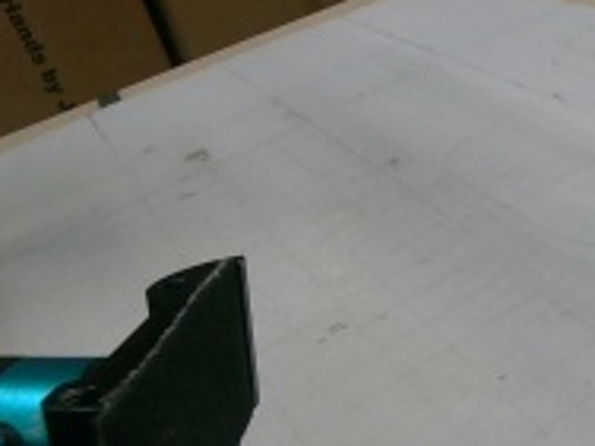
Operator: Does the spot at (x=144, y=30) lie beyond 3.9 m of the camera? Return JSON.
Robot: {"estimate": false}
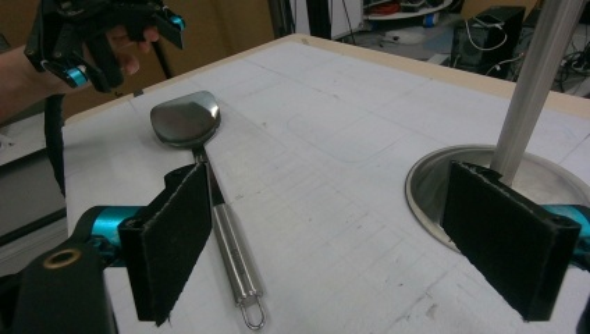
Operator: Does the spatula located at (x=188, y=121) lie beyond 0.3 m of the camera? Return JSON.
Robot: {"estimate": true}
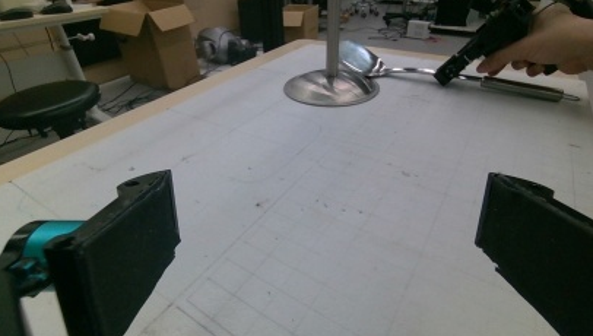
Operator: Does the spot at (x=28, y=97) lie beyond 0.7 m of the camera? Return JSON.
Robot: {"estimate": true}
